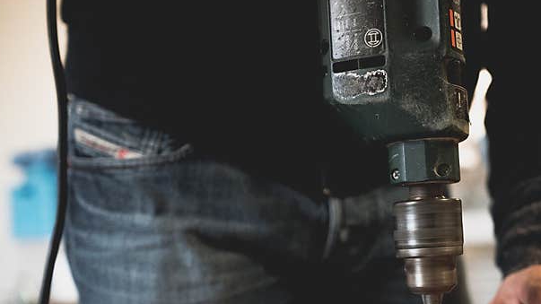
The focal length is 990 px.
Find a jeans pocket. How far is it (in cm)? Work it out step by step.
Pixel: (117, 140)
Edge pixels: (68, 129), (187, 155)
Size in the image = √((187 − 68)² + (155 − 129)²) = 122 px
Physical size ≈ 9.4 cm
Depth = focal length × physical size / size in the image = 990 × 9.4 / 122 = 76.3 cm
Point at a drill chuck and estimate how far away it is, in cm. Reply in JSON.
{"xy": [429, 241], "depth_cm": 62.0}
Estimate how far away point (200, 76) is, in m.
0.73
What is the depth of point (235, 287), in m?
0.77
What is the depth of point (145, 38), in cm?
73.0
